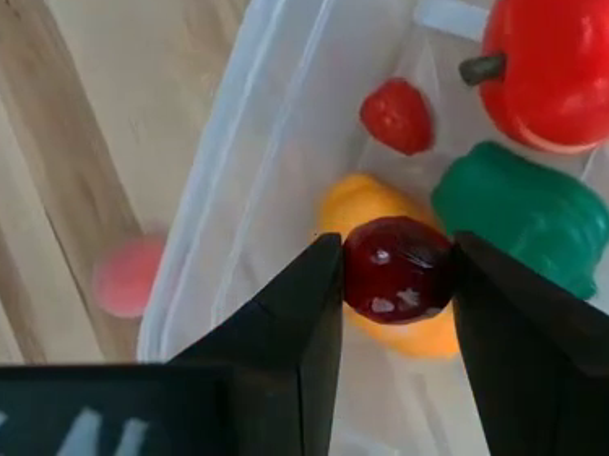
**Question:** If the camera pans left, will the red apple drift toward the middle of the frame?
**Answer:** no

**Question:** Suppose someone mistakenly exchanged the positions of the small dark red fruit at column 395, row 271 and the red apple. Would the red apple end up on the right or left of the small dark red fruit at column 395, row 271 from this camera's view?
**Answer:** left

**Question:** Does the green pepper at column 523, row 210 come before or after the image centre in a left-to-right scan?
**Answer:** after

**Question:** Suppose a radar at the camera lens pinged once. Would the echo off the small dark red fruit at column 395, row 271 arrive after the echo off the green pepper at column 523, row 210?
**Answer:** no

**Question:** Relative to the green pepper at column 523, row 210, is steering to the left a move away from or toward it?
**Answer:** away from

